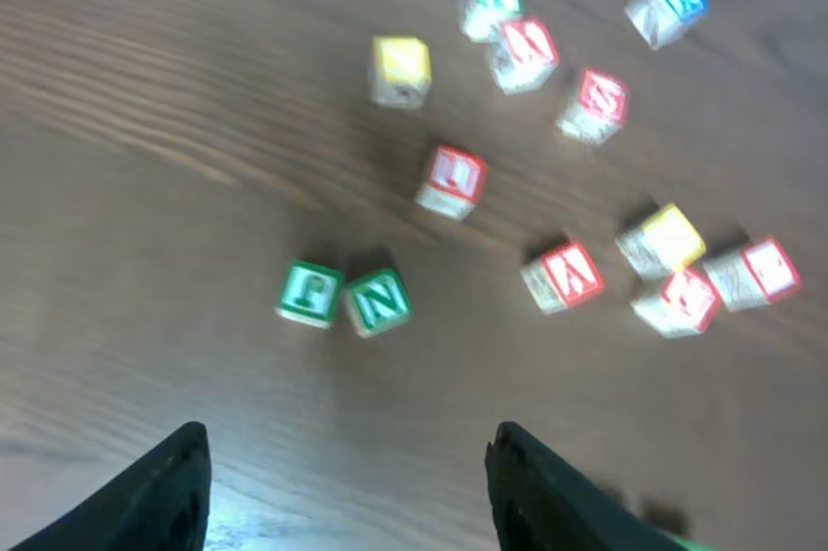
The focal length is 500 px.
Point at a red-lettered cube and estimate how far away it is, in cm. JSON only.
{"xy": [677, 303], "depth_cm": 30.1}
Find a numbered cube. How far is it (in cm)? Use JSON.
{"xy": [753, 274], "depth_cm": 31.0}
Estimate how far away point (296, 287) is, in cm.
28.2
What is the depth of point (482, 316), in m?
0.320
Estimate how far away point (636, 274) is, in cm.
33.6
